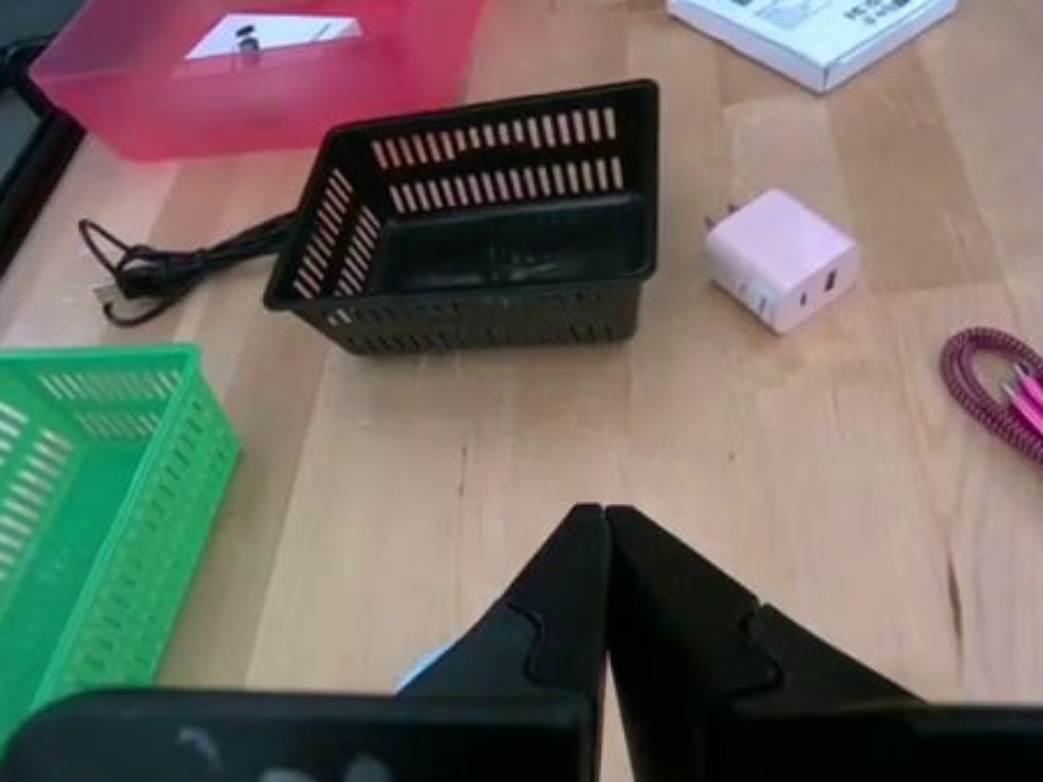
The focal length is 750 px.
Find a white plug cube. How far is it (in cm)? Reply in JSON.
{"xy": [785, 260], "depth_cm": 27.9}
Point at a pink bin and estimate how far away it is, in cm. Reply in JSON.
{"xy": [167, 107], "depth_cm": 43.8}
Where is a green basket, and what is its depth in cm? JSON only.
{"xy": [3, 609], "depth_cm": 31.1}
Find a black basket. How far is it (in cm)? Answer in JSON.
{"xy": [475, 241], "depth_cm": 36.0}
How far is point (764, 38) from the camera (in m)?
0.372
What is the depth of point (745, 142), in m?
0.356
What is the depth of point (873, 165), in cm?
32.7
